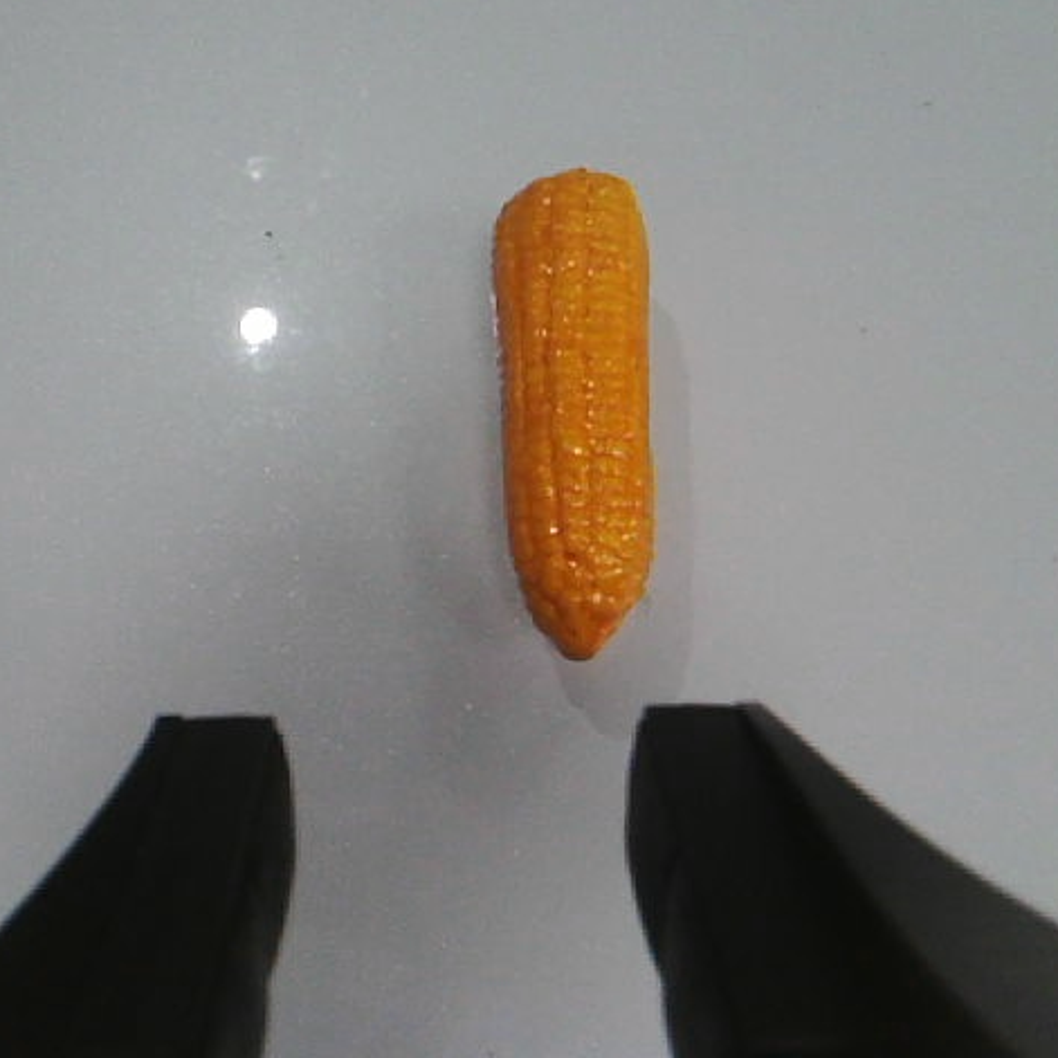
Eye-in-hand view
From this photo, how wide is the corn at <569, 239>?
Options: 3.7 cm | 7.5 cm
3.7 cm
